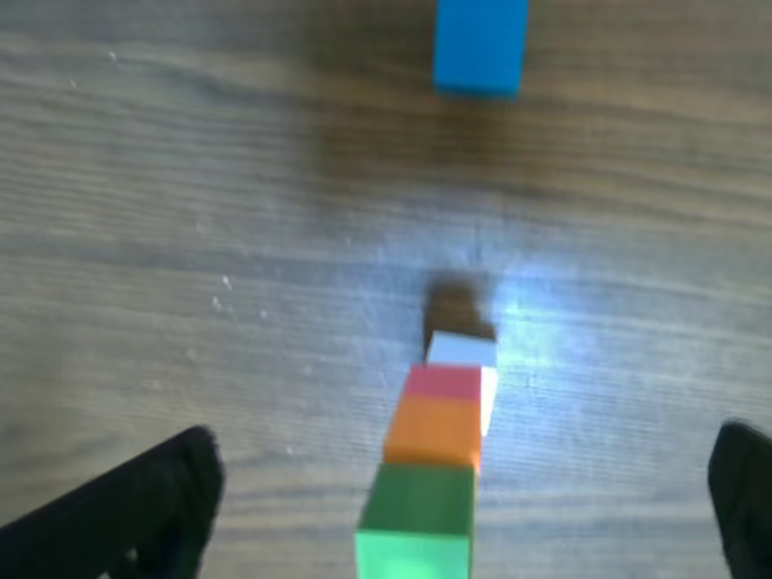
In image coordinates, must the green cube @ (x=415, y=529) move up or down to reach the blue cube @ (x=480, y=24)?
up

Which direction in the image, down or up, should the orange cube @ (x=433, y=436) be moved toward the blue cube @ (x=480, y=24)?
up

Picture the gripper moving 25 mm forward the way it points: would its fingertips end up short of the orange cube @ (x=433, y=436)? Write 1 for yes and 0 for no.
1

